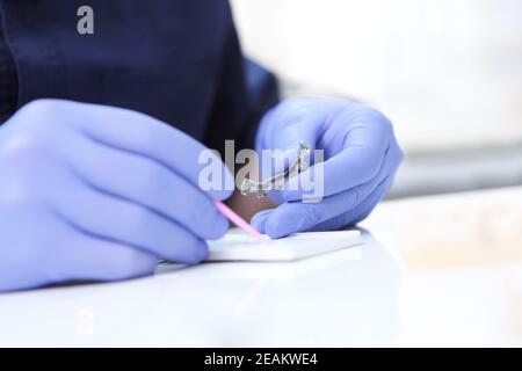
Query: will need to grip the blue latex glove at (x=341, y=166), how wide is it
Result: Approximately 0.104 m.
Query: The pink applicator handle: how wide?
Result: 0.004 m wide.
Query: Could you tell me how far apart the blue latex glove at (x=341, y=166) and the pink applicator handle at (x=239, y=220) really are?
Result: roughly 0.107 m
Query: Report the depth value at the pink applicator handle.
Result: The camera is 0.604 m from the pink applicator handle.
